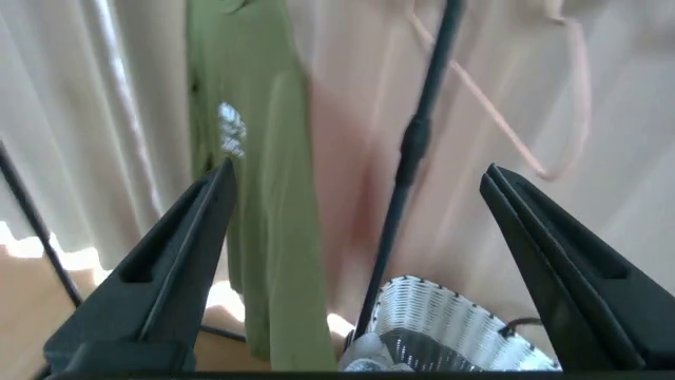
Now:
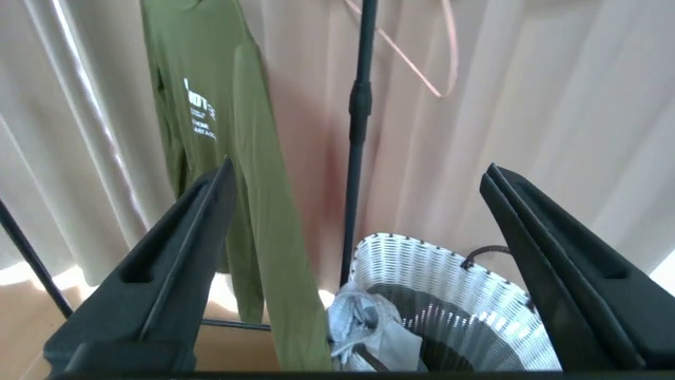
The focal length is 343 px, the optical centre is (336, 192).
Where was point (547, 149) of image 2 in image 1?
[623, 215]
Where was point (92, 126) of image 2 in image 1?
[121, 117]
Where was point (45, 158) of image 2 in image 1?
[72, 143]
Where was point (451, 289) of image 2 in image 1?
[482, 354]
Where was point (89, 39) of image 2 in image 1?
[127, 28]
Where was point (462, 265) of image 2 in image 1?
[500, 331]
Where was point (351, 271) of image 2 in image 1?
[373, 318]
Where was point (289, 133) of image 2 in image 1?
[326, 153]
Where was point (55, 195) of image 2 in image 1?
[78, 180]
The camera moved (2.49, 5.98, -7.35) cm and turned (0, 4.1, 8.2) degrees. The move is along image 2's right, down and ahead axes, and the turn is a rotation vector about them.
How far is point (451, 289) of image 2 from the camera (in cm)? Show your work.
Match in image 1: (482, 354)
Lens distortion: small
Without the rotation = (482, 354) rotated by (0, -4.1, -8.2) degrees = (475, 329)
Disparity in y = 329 - 289 = 40 px
Pixels from centre = 329 - 192 = 137 px
Depth = (focal length * move down - pixels from centre * move ahead) / disparity = (343 * 5.98 - 137 * (-7.35)) / 40 = (2051.14 - (-1006.95)) / 40 = 3058.09 / 40 = 76.5 cm
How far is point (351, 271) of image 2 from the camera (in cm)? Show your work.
Match in image 1: (373, 318)
Lens distortion: small
Without the rotation = (373, 318) rotated by (0, -4.1, -8.2) degrees = (366, 312)
Disparity in y = 312 - 271 = 41 px
Pixels from centre = 312 - 192 = 120 px
Depth = (focal length * move down - pixels from centre * move ahead) / disparity = (343 * 5.98 - 120 * (-7.35)) / 41 = (2051.14 - (-882)) / 41 = 2933.14 / 41 = 71.5 cm
